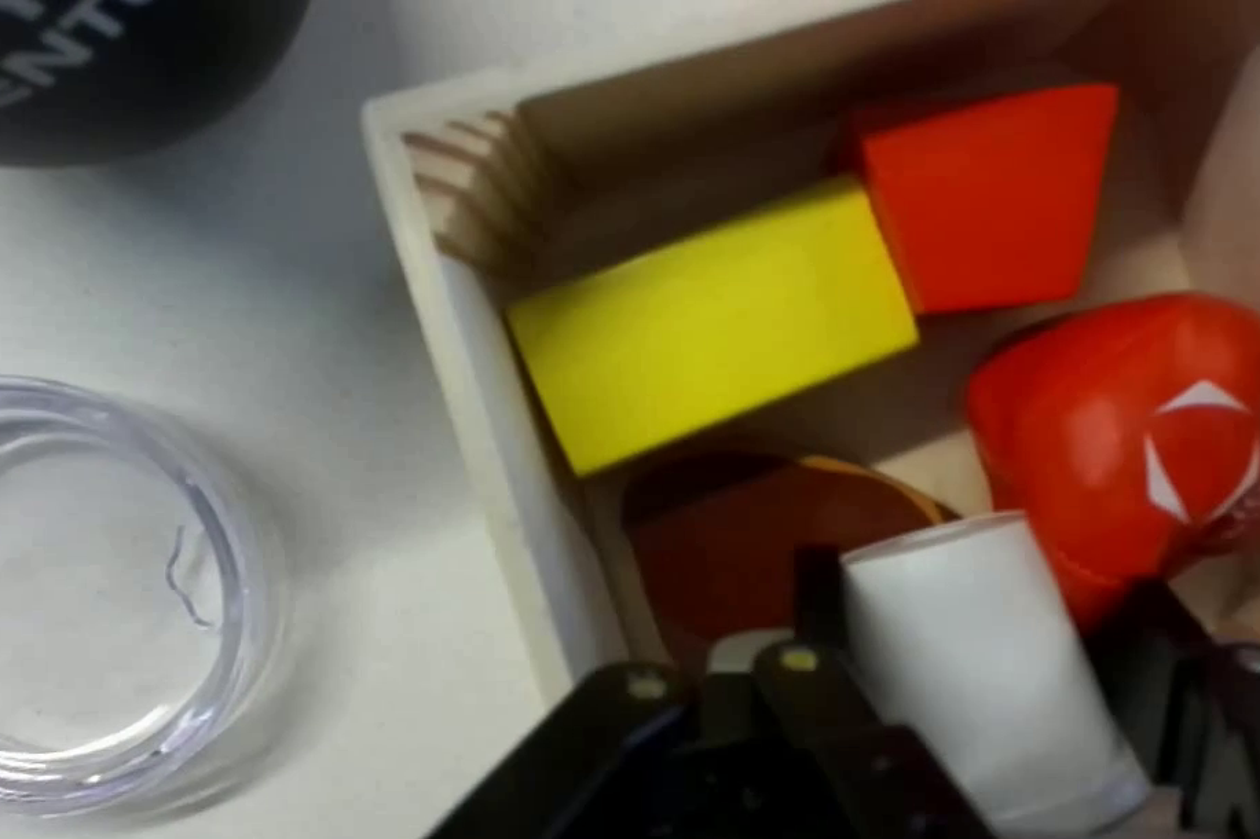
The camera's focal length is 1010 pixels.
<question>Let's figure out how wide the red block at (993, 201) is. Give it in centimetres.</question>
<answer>Approx. 3.8 cm.</answer>
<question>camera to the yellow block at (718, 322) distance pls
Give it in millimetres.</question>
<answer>Approx. 161 mm.</answer>
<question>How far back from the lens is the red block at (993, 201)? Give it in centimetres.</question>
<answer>Approx. 16.0 cm.</answer>
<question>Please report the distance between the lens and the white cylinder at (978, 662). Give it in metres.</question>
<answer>Approx. 0.145 m.</answer>
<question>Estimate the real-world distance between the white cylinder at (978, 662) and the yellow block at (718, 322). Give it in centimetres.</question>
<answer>Approx. 6.6 cm.</answer>
